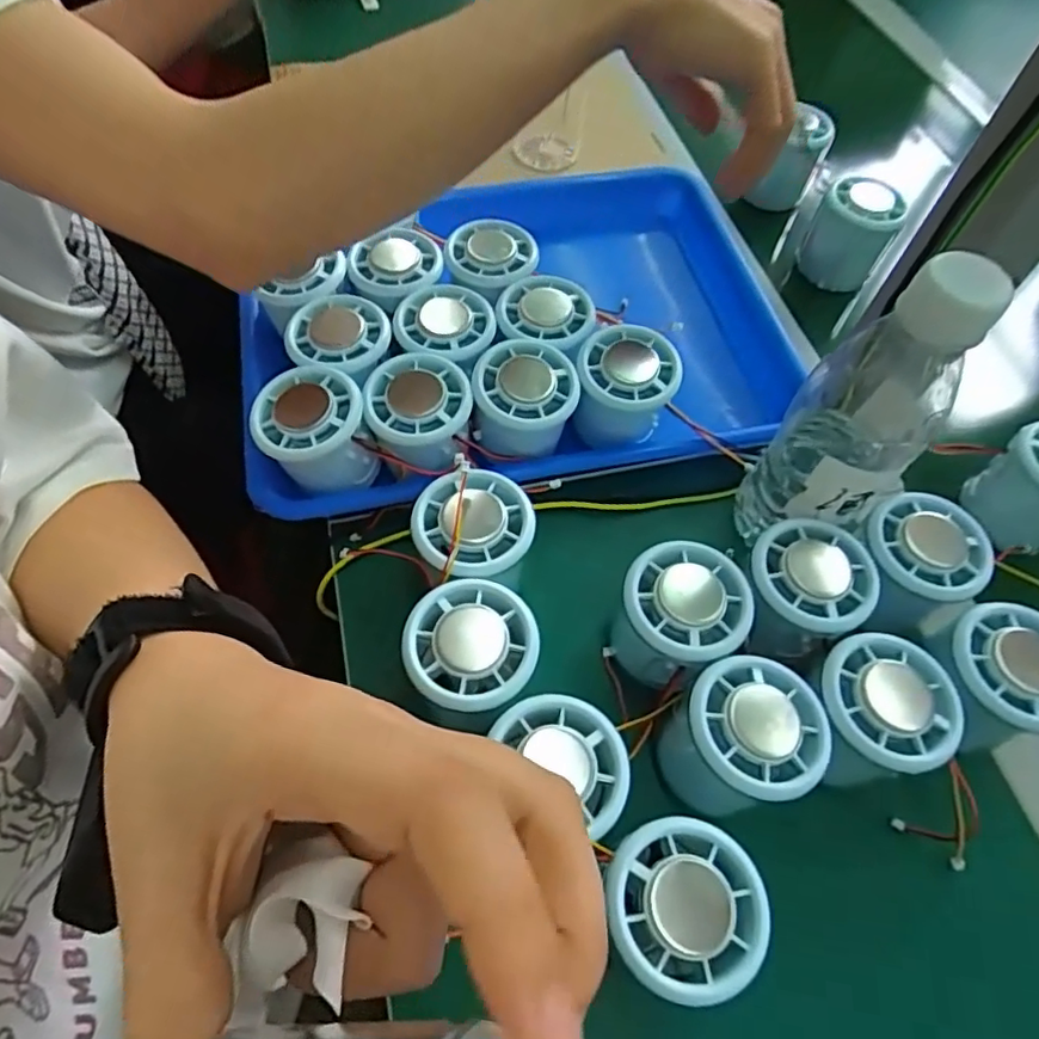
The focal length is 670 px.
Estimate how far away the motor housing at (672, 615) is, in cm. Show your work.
Endpoints: (683, 540), (684, 684)
Actual size ~ 6.8 cm
Apparent size = sqrt((684 - 683)**2 + (684 - 540)**2) = 144 px
Depth = focal length * actual size / apparent size = 670 * 6.8 / 144 = 31.6 cm
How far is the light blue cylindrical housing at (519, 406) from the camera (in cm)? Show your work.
Endpoints: (523, 339), (523, 459)
Actual size ~ 6.6 cm
Apparent size = 459 - 339 = 120 px
Depth = focal length * actual size / apparent size = 670 * 6.6 / 120 = 36.9 cm
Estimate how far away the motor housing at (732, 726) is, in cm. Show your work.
Endpoints: (657, 741), (831, 741)
Actual size ~ 7.6 cm
Apparent size = 831 - 657 = 174 px
Depth = focal length * actual size / apparent size = 670 * 7.6 / 174 = 29.3 cm
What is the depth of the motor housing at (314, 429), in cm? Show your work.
Endpoints: (250, 435), (368, 435)
Actual size ~ 6.2 cm
Apparent size = 368 - 250 = 118 px
Depth = focal length * actual size / apparent size = 670 * 6.2 / 118 = 35.2 cm
